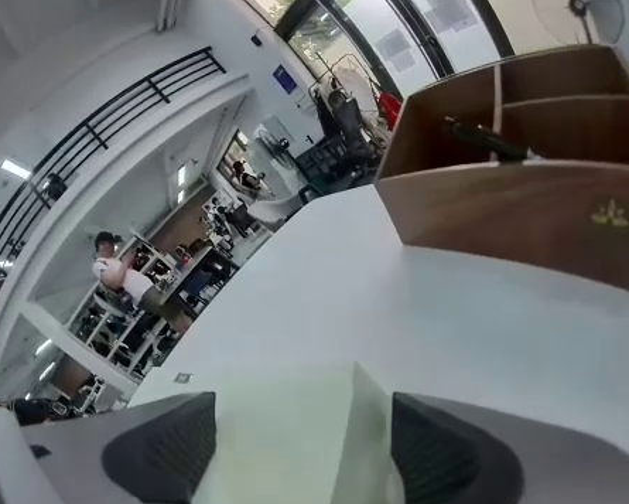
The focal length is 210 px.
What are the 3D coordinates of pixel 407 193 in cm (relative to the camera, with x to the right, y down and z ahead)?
(6.9, -4.5, 15.3)

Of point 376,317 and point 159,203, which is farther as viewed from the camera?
point 159,203

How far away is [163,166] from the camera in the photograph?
12.318 ft

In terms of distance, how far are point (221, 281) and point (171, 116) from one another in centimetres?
281.6

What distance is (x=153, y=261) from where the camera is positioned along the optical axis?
2769mm

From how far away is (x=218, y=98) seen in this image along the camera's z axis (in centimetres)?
319.1

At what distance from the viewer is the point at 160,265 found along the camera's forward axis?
9.907ft

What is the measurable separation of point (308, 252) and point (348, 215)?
0.302 ft

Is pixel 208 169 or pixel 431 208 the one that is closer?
pixel 431 208

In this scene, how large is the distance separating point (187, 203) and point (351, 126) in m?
4.862

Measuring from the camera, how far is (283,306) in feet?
0.853

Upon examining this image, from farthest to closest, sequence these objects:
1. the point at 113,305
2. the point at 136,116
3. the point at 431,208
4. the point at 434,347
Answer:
the point at 136,116, the point at 113,305, the point at 431,208, the point at 434,347

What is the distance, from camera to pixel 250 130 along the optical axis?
459.4cm

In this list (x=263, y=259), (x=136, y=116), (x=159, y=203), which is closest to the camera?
(x=263, y=259)

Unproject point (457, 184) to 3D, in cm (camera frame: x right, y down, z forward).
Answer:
(8.7, -4.4, 11.9)

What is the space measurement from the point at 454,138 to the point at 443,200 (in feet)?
0.370

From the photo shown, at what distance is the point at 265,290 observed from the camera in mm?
332

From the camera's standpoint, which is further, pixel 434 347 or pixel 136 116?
pixel 136 116

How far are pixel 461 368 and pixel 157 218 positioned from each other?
251.35 inches

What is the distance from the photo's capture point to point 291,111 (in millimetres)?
3524

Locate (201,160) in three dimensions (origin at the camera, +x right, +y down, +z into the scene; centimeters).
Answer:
(-302.6, -258.6, 527.8)

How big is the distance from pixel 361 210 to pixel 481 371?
0.951 feet

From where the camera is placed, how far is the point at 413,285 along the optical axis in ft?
0.538
